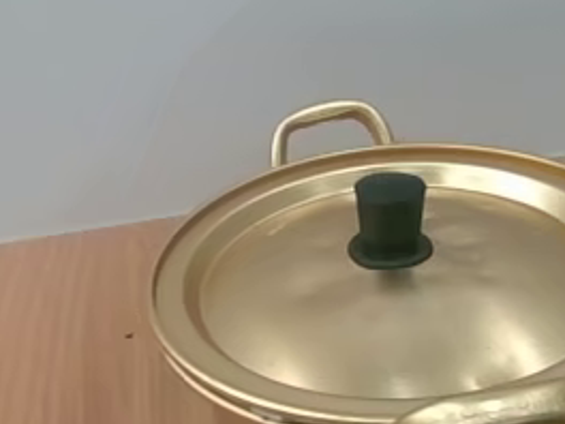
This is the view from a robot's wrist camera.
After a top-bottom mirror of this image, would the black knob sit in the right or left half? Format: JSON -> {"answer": "right"}
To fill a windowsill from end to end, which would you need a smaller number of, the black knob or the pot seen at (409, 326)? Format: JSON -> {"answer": "the pot"}
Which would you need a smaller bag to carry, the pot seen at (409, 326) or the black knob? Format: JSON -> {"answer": "the black knob"}
